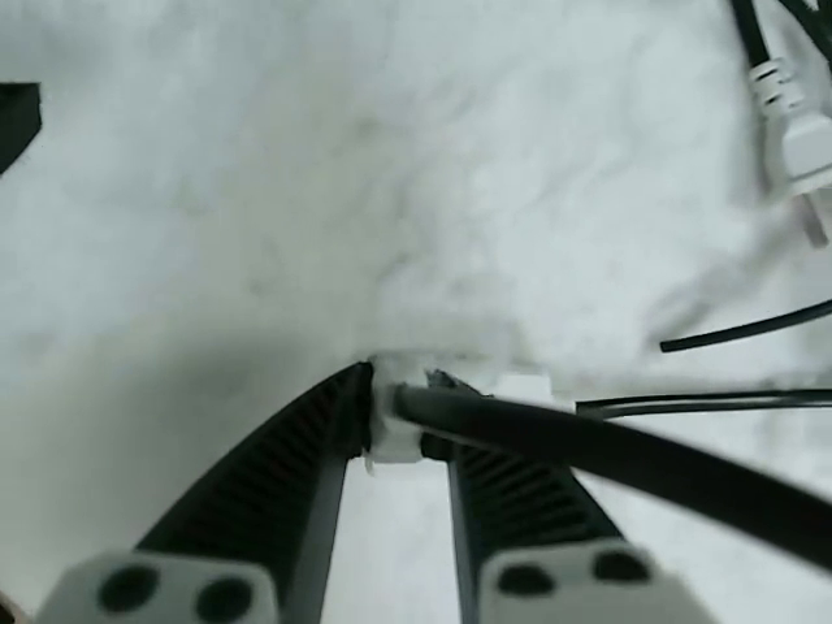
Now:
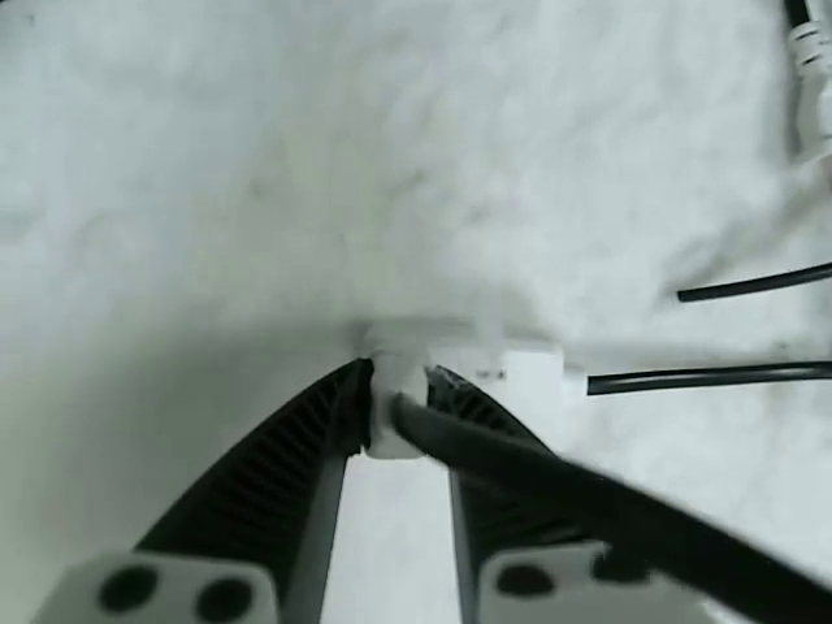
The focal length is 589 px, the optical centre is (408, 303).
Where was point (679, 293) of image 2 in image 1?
[661, 343]
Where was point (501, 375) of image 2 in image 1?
hidden
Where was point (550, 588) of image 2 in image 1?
on the gripper
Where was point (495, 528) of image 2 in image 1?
on the gripper
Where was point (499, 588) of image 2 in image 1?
on the gripper
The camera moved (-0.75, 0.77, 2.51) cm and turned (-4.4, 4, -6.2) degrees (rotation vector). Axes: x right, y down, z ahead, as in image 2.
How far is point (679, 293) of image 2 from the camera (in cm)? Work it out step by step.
Match in image 1: (661, 343)
Lens distortion: small
With the camera's turn undone = (661, 343) rotated by (4.4, -4, 6.2) degrees = (610, 321)
Disparity in x = 610 - 679 = -69 px
Pixels from centre = 610 - 408 = 202 px
Depth = (focal length * move right - pixels from centre * move ahead) / disparity = (589 * (-0.75) - 202 * 2.51) / (-69) = (-441.75 - 507.02) / (-69) = -948.77 / (-69) = 13.8 cm
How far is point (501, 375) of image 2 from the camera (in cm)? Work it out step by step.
Match in image 1: hidden, so can't triangulate
Depth by eye ~ 14.4 cm
